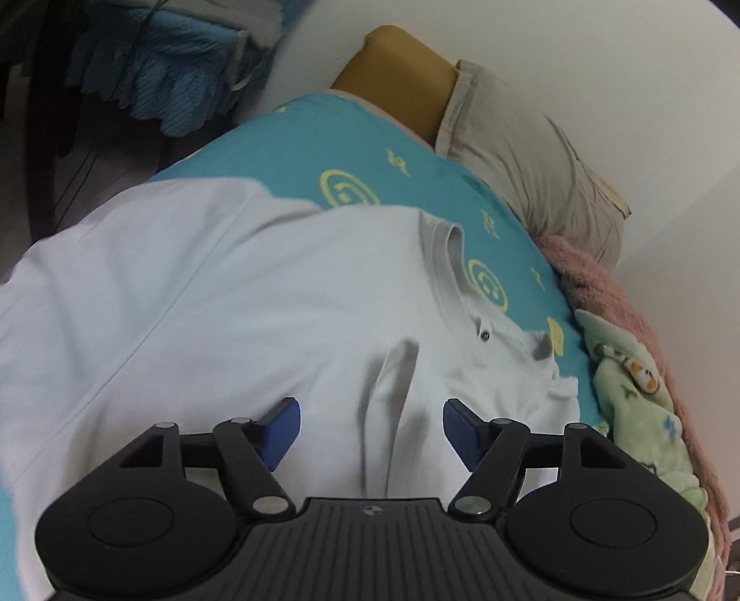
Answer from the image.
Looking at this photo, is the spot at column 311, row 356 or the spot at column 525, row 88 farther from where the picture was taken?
the spot at column 525, row 88
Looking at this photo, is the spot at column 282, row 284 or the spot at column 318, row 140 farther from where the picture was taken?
the spot at column 318, row 140
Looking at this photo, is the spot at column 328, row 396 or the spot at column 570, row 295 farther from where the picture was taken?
the spot at column 570, row 295
